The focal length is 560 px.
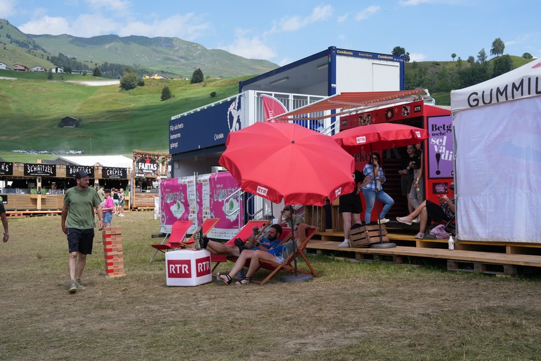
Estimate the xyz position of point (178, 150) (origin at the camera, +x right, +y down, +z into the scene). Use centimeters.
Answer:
(-332, -109, 2028)

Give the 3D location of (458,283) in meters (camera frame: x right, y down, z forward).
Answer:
(2.33, 1.28, 6.95)

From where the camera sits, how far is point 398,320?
505 cm

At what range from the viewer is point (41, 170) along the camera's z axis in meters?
38.3

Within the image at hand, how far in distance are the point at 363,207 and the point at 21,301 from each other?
6.55 meters

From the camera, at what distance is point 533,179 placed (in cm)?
752

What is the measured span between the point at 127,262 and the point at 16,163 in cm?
2958

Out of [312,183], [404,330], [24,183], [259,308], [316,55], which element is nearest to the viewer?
[404,330]

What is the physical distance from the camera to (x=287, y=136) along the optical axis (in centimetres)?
753

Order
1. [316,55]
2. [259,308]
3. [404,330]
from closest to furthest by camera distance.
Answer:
1. [404,330]
2. [259,308]
3. [316,55]

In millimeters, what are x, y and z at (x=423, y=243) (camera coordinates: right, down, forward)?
(2495, 1025, 9142)

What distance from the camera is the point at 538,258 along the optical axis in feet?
23.7

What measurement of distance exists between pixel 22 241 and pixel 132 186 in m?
17.6

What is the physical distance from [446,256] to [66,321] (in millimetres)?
5070

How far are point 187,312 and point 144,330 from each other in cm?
85

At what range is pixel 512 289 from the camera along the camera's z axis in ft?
21.0

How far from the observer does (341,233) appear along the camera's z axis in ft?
35.9

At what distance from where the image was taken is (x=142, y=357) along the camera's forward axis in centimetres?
423

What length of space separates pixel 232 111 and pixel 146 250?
4.93m

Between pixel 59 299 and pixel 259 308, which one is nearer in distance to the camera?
pixel 259 308

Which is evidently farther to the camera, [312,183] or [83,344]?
[312,183]

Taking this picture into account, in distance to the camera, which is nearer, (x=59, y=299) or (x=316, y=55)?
(x=59, y=299)

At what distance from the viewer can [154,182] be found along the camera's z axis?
40.5m
